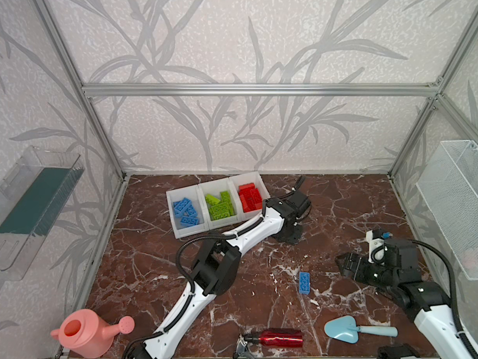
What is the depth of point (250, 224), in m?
0.690
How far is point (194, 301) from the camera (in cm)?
64.5
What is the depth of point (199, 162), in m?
1.231
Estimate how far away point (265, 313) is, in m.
0.861
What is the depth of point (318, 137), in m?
1.148
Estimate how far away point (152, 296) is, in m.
0.898
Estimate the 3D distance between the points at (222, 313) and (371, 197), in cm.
73.4
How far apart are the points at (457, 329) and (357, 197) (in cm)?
70.1
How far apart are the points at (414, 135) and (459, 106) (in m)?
0.197
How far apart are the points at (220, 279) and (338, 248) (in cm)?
53.2
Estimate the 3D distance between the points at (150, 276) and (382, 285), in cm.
69.0
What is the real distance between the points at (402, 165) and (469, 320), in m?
0.608
